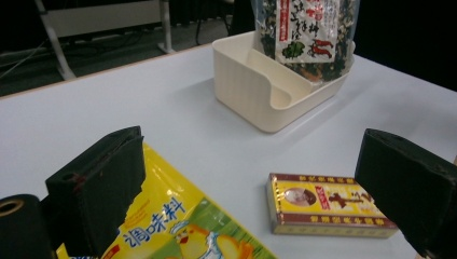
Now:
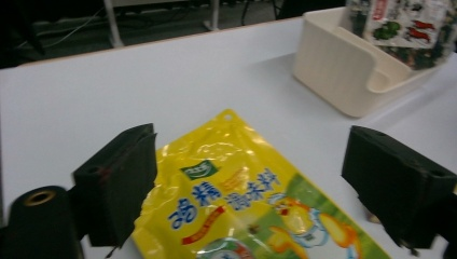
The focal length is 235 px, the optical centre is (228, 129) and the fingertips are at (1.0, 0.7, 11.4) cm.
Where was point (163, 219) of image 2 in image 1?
out of view
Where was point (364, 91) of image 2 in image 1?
[270, 109]
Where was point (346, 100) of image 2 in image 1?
[259, 119]
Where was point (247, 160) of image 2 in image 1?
[155, 192]
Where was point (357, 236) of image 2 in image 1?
[252, 253]
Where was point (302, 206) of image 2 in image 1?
[202, 231]
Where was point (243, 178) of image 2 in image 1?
[148, 211]
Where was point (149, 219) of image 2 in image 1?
out of view
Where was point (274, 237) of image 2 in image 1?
out of view
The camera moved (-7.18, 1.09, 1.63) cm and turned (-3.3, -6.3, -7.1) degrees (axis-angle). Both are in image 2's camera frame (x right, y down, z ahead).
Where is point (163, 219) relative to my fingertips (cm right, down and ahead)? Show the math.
Same point in image 1: out of view, so can't triangulate
Depth by eye ≈ 17.7 cm
Right of the camera = (x - centre x) × depth / focal length = (163 - 228) × 17.7 / 235 = -4.9 cm
Down from the camera = (y - centre y) × depth / focal length = (219 - 129) × 17.7 / 235 = 6.8 cm
Offset = (right, down, depth) - fingertips = (-4.9, 6.8, 17.7) - (1.0, 0.7, 11.4) = (-5.9, 6.1, 6.3) cm
Between the fingers? no
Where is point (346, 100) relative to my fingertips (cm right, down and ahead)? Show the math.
Same point in image 1: (259, 119)
Lens distortion: small
With the camera's turn undone = (259, 119) rotated by (3.3, 6.3, 7.1) degrees = (288, 111)
Parallax in x = 288 - 346 = -58 px
Pixels from centre = 288 - 228 = 60 px
Depth = (focal length × move right - pixels from centre × move ahead) / parallax = (235 × (-7.18) - 60 × 1.63) / (-58) = (-1687.3 - 97.8) / (-58) = -1785.1 / (-58) = 30.8 cm
Right of the camera = (x - centre x) × depth / focal length = (346 - 228) × 30.8 / 235 = 15.5 cm
Down from the camera = (y - centre y) × depth / focal length = (100 - 129) × 30.8 / 235 = -3.8 cm
Offset = (right, down, depth) - fingertips = (15.5, -3.8, 30.8) - (1.0, 0.7, 11.4) = (14.5, -4.5, 19.4) cm
Between the fingers? no
